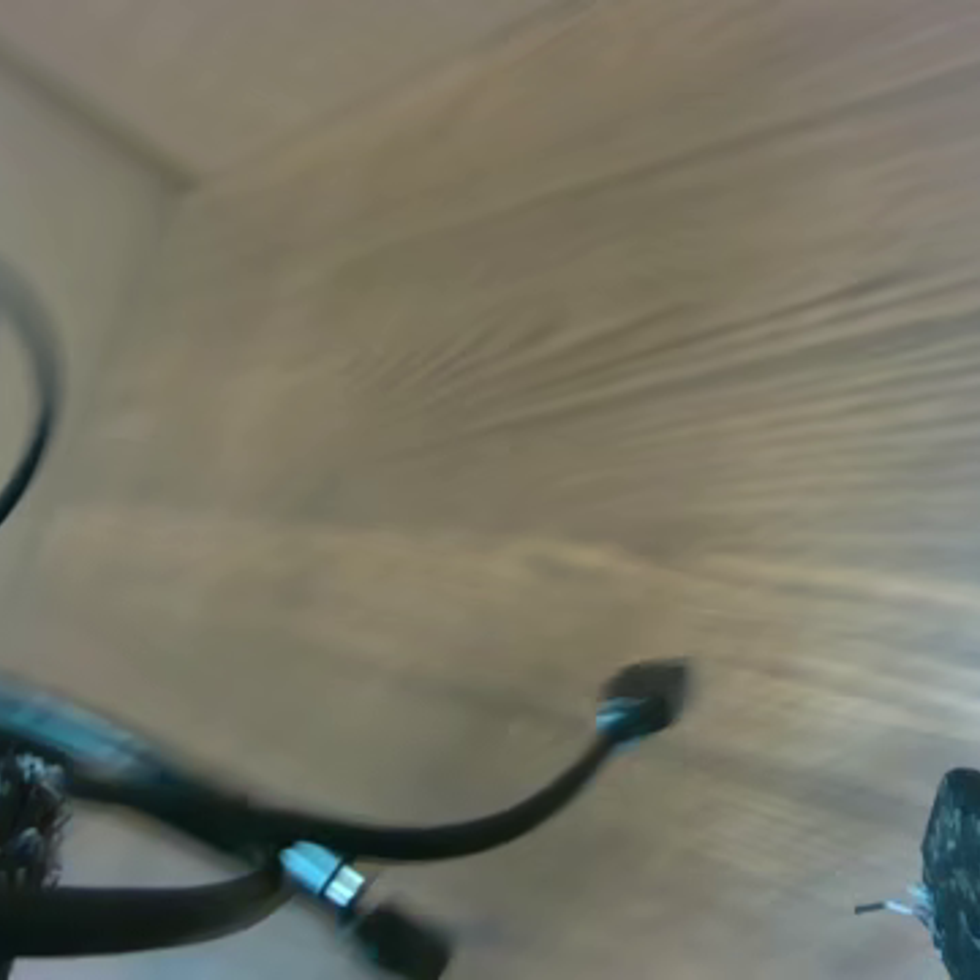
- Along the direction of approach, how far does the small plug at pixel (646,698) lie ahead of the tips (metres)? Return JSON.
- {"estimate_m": 0.214}
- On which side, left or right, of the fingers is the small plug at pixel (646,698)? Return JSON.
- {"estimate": "right"}
